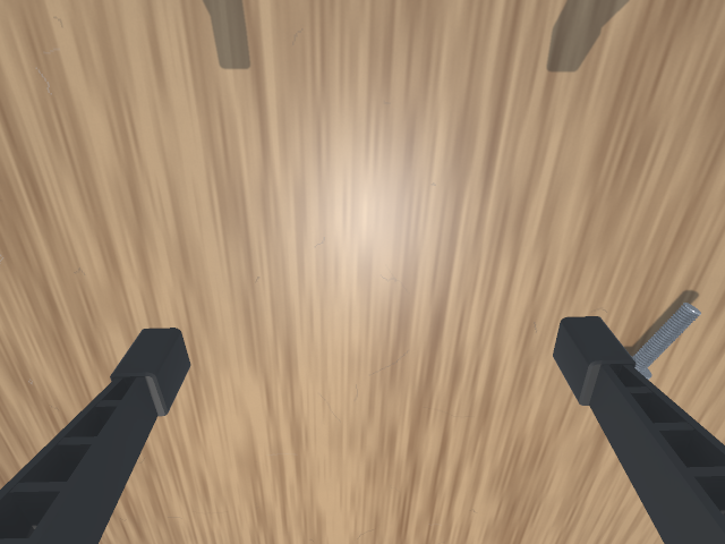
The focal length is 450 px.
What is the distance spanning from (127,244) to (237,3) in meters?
0.12

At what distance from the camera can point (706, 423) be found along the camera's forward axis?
0.25 m

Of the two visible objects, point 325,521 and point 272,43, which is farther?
point 325,521

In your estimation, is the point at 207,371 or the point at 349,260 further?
the point at 207,371

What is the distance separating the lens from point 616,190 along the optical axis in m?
0.18

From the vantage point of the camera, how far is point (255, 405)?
0.26 metres

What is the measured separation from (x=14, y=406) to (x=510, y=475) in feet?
0.99

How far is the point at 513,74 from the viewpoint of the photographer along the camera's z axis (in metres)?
0.16

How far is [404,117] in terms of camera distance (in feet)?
0.57

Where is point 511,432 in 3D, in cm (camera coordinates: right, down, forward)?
(8.5, 9.1, 25.8)

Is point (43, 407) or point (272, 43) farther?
point (43, 407)

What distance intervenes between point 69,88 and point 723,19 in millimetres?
236

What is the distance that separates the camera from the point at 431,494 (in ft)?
0.95

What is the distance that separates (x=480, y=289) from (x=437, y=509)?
6.77 inches

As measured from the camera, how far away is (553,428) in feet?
0.83

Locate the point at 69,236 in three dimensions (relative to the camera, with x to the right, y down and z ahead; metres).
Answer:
(-0.135, -0.016, 0.209)

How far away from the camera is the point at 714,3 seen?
15.0 centimetres
